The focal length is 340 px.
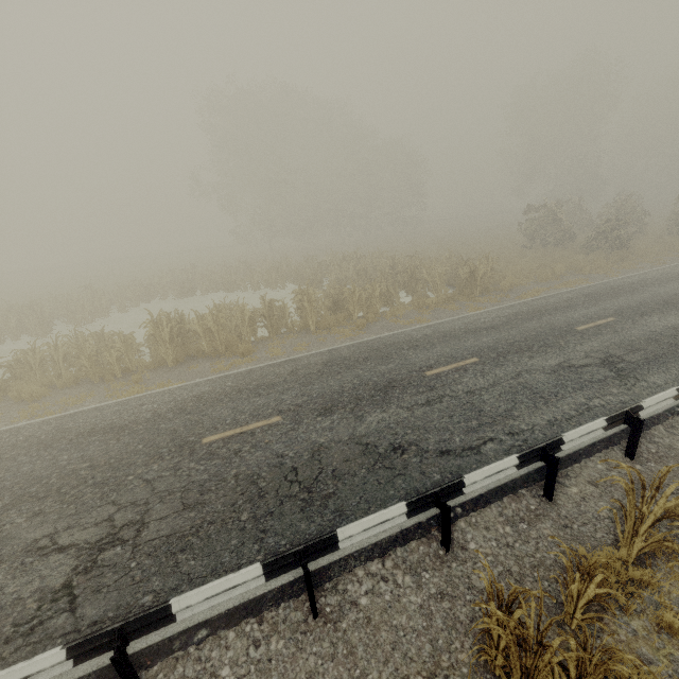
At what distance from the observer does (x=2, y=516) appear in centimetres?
605

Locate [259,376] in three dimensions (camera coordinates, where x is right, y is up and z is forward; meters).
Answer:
(-2.46, -1.12, 10.41)

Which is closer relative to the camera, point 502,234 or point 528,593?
point 528,593

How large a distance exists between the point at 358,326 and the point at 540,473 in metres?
9.06

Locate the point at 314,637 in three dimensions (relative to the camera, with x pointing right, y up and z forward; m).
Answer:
(-0.30, -3.61, 4.11)

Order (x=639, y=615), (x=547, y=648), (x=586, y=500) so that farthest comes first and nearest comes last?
(x=586, y=500)
(x=639, y=615)
(x=547, y=648)

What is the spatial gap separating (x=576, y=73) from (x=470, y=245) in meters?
24.8

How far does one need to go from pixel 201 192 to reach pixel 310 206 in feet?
39.8

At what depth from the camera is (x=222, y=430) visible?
25.7 ft

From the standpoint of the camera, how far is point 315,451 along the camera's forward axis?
685cm

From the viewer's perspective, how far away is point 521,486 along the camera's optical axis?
5.79m

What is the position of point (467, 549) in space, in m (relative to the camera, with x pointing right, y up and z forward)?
(1.86, -3.04, 4.93)

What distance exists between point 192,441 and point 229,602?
12.3 feet

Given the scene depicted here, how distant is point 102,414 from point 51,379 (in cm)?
457

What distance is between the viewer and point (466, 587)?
4.46 metres

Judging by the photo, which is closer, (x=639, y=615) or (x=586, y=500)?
(x=639, y=615)

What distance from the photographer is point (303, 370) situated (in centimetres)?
1041

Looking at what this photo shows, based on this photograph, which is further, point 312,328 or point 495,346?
point 312,328

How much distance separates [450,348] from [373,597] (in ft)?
25.1

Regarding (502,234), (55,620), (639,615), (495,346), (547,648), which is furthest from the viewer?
(502,234)

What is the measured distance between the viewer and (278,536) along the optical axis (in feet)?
17.1
